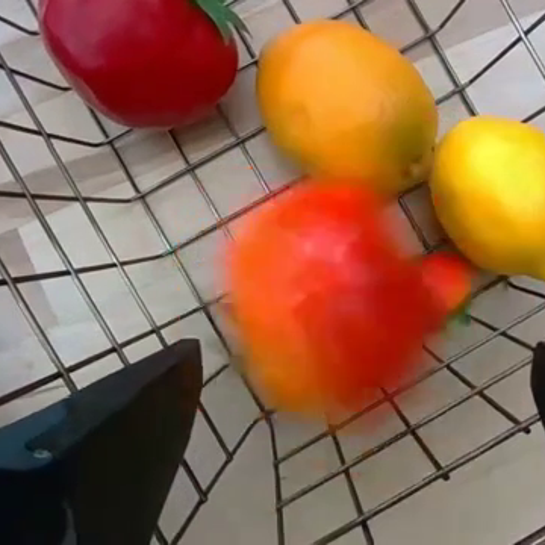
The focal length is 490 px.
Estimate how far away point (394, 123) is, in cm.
17.5
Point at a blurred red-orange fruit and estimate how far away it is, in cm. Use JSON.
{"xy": [332, 295], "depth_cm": 15.5}
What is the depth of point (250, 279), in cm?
15.7
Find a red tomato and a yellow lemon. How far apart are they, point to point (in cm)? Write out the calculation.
Red tomato: at (144, 55), depth ≈ 16.4 cm
Yellow lemon: at (506, 197), depth ≈ 17.6 cm
Difference across the image ≈ 13.5 cm
Depth difference = 17.6 − 16.4 = 1.2 cm
Total distance = √(difference across the image² + depth difference²) = √(13.5² + 1.2²) = 13.6 cm
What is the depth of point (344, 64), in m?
0.170
